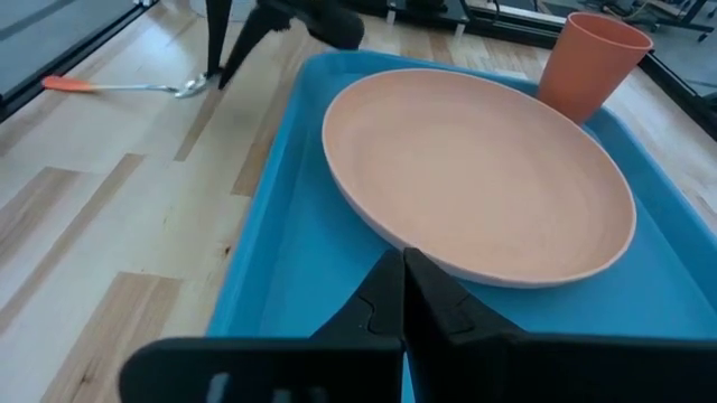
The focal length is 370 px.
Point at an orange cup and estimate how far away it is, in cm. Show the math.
Location: (601, 48)
Opposite edges: (556, 44), (618, 83)
Size in pixels = √((618 - 556)² + (83 - 44)²) = 73 px
True size ≈ 7.7 cm
Depth = focal length × true size / size in pixels = 370 × 7.7 / 73 = 39.0 cm
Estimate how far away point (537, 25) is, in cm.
63.7
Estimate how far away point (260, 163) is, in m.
0.333
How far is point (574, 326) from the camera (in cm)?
25.9
